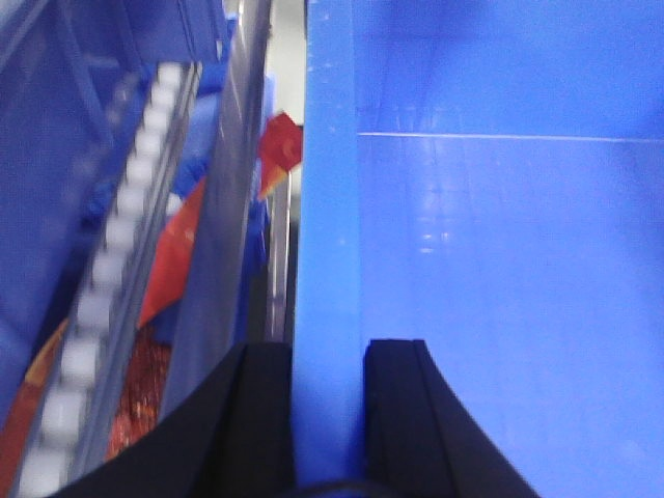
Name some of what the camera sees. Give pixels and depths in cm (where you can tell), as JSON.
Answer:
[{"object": "blue bin", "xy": [497, 260], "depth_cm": 29.3}, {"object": "steel rail", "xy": [224, 206], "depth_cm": 37.9}, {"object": "red packet", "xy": [170, 260]}, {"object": "roller strip", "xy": [114, 260], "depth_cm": 40.7}]

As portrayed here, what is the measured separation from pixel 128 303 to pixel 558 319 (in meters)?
0.296

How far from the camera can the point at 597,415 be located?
10.71 inches

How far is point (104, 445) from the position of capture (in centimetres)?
32.1

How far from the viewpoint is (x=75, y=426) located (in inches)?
12.89

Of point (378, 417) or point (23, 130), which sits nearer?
point (378, 417)

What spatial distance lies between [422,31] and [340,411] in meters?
0.242

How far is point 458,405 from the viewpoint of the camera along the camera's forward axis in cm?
8.9

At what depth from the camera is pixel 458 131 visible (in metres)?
0.336

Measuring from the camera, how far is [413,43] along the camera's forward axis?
292 millimetres

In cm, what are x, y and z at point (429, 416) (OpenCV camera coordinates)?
(1.8, 3.2, 8.6)

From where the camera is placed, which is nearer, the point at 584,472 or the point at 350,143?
the point at 350,143

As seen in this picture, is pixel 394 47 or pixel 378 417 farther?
pixel 394 47

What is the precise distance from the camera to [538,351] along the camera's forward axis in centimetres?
27.4

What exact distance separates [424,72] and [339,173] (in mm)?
198

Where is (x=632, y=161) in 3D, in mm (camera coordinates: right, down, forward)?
(197, -42, 329)

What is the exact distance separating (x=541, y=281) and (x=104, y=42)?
1.388 ft

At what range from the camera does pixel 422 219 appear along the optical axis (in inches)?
12.27
